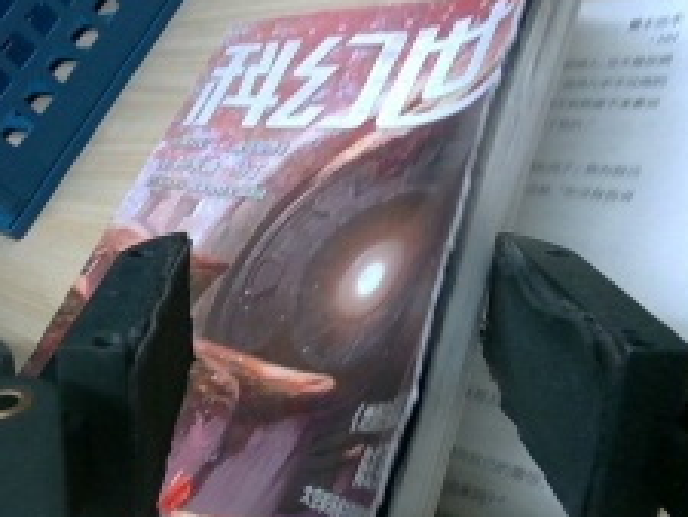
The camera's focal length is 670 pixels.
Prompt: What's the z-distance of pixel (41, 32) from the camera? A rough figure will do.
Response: Looks like 0.26 meters.

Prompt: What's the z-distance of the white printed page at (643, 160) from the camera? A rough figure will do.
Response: Looks like 0.16 meters.

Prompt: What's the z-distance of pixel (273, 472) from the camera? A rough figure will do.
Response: Looks like 0.15 meters.

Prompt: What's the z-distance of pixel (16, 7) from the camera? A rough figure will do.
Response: Looks like 0.25 meters.

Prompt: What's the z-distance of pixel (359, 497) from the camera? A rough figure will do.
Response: Looks like 0.14 meters.

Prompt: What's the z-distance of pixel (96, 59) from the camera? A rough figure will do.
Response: Looks like 0.28 meters.

